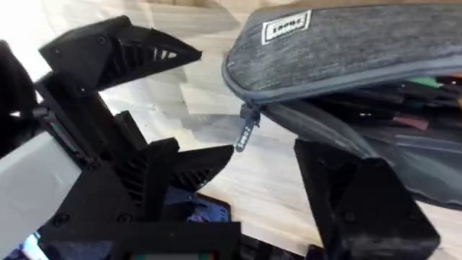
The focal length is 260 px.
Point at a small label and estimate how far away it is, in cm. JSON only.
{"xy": [278, 28], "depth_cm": 19.4}
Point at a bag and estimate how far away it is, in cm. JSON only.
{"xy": [308, 55], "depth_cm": 16.4}
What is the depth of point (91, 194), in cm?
12.1
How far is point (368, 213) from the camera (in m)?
0.11
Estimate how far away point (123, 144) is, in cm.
25.1
